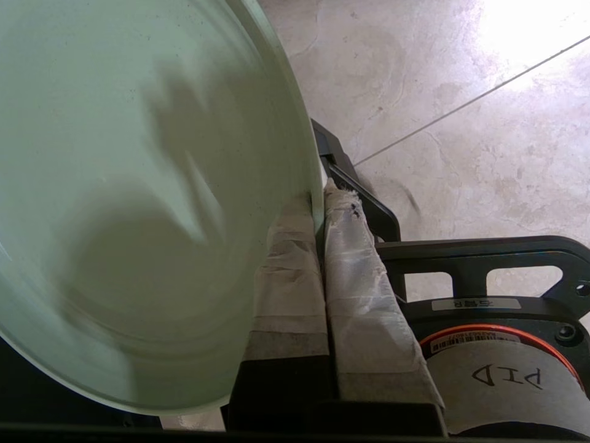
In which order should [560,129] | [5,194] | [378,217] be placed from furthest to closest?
[560,129] → [378,217] → [5,194]

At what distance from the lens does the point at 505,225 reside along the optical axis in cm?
61.7

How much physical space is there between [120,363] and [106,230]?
0.066 metres

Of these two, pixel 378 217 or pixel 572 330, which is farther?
pixel 378 217

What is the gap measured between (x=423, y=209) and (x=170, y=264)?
0.525 m

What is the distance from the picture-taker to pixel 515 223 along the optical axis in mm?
612

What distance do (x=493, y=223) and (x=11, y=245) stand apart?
0.622 meters

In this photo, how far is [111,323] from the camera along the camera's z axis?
19.5cm

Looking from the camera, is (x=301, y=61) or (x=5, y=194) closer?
(x=5, y=194)

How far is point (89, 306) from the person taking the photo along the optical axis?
195mm

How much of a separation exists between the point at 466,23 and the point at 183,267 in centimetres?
54.3

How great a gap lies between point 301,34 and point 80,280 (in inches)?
20.39

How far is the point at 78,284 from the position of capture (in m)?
0.194

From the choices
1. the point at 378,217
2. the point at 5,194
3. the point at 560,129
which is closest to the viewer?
the point at 5,194

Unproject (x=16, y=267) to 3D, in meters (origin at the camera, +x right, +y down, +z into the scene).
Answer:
(-0.136, 0.023, 0.188)

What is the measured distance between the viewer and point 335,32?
582 millimetres

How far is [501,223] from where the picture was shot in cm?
61.6

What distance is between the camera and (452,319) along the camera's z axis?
0.653ft

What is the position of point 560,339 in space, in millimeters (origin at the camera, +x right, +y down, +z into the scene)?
(131, 58, 197)

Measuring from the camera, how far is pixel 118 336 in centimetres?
19.4

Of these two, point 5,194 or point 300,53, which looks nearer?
point 5,194

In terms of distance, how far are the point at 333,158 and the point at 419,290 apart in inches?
13.28

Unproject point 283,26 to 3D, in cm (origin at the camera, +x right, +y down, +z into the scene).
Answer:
(-1.8, -29.6, 59.9)
